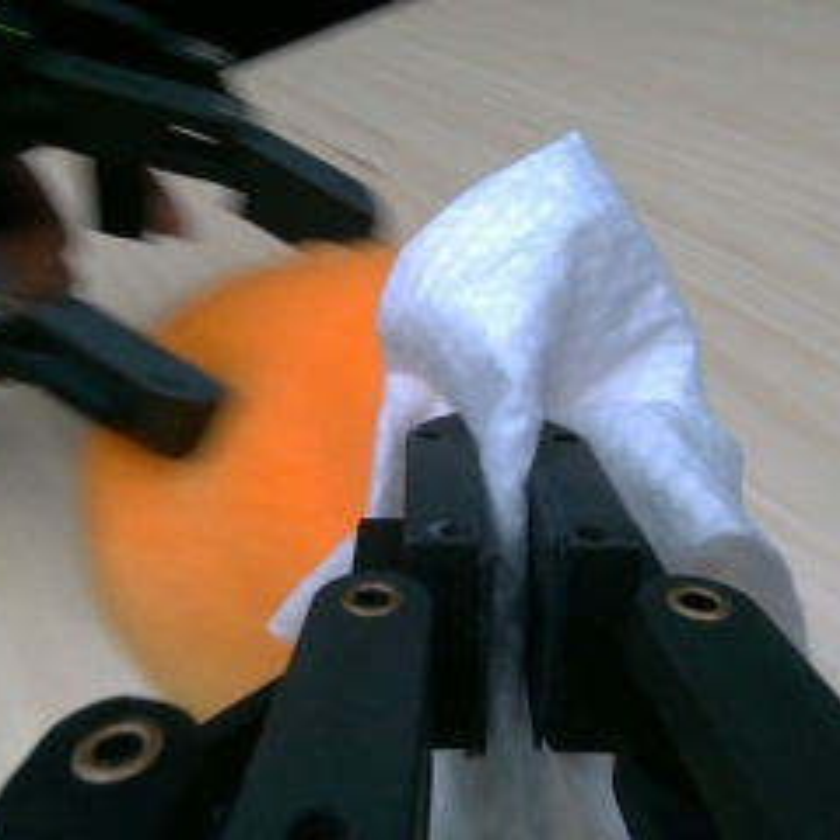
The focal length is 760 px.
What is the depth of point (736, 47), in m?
0.423
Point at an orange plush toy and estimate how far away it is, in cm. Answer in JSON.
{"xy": [215, 526], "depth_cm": 12.1}
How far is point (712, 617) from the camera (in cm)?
6.4
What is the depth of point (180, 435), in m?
0.138
